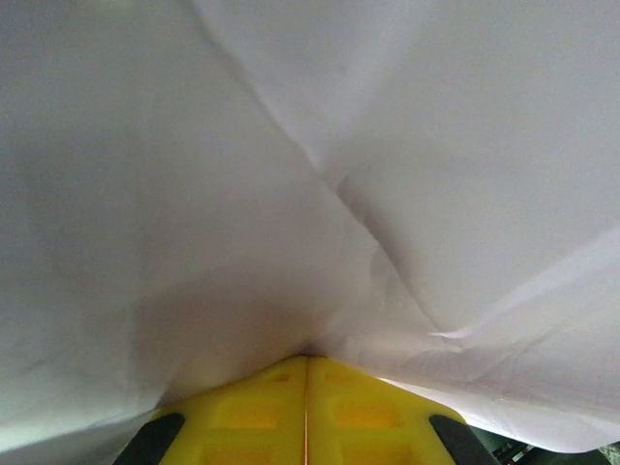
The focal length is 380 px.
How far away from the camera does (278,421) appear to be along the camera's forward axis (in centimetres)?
6.5

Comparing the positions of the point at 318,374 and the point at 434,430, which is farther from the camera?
the point at 318,374

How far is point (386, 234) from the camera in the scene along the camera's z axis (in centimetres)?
8.8

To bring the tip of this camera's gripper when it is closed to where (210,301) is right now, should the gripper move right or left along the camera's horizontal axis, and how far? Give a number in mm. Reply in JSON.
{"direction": "left", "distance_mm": 19}

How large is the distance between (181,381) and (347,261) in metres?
0.042

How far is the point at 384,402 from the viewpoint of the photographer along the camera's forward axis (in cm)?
7.1

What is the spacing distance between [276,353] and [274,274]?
1.9cm

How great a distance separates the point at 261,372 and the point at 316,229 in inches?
1.29

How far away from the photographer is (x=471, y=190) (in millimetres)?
86

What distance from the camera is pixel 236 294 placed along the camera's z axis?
0.075m

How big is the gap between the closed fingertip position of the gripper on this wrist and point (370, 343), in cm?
1.8

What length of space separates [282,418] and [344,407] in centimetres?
1.3

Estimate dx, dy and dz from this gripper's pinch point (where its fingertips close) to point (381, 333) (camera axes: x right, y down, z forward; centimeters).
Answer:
(1.8, -1.0, 0.1)

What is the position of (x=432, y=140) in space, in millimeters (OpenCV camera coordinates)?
(27, -20, 80)

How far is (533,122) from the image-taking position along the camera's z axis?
0.253 feet

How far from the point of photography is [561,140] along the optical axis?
7.9 cm

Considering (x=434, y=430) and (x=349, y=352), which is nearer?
(x=434, y=430)

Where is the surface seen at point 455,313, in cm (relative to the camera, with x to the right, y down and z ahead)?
(4.2, 2.1, 10.4)

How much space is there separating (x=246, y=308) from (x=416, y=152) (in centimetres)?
4.8

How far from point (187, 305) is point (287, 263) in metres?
0.021

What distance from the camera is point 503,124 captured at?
78mm

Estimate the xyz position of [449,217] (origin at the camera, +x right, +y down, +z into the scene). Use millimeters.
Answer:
(34, -4, 88)

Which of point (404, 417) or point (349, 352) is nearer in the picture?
point (404, 417)

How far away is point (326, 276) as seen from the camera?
0.082 metres
